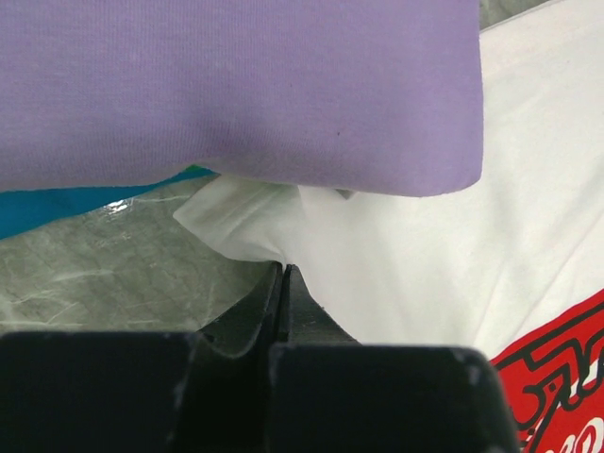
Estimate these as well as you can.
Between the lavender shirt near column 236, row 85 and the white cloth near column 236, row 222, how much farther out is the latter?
8.3 cm
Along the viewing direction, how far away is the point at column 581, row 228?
26.8 cm
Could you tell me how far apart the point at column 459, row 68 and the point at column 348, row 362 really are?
13.8 cm
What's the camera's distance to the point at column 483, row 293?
25.5 cm
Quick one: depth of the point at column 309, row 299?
10.4 cm
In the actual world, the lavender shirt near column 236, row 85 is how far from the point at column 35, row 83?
4.0 cm
